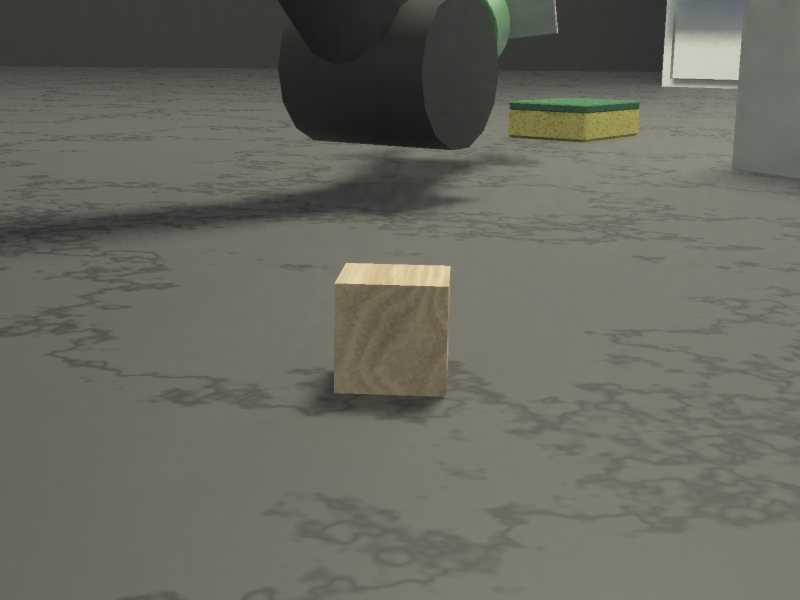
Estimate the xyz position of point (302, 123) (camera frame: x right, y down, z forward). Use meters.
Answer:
(-0.042, -0.077, 0.523)

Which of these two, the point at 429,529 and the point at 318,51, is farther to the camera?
the point at 318,51

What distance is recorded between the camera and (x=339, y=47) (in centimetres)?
48.9

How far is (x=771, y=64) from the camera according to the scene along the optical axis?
0.647 m

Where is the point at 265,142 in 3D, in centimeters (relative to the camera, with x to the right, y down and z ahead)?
(-8.9, -10.4, 79.6)

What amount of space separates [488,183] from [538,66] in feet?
8.455

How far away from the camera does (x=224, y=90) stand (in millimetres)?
1581

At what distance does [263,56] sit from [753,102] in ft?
7.376

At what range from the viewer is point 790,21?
24.87 inches

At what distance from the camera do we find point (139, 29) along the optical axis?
2.680 m

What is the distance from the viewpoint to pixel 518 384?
0.241m

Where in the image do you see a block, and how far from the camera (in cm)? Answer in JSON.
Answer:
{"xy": [391, 329], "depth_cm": 22.9}

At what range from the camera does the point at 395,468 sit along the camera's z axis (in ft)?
0.631

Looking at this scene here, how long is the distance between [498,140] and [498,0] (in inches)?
7.65

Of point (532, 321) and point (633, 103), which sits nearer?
point (532, 321)

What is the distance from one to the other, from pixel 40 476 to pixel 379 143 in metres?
0.350

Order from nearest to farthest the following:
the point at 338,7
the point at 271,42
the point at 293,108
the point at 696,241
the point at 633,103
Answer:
the point at 696,241 < the point at 338,7 < the point at 293,108 < the point at 633,103 < the point at 271,42

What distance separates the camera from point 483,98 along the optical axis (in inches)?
20.52
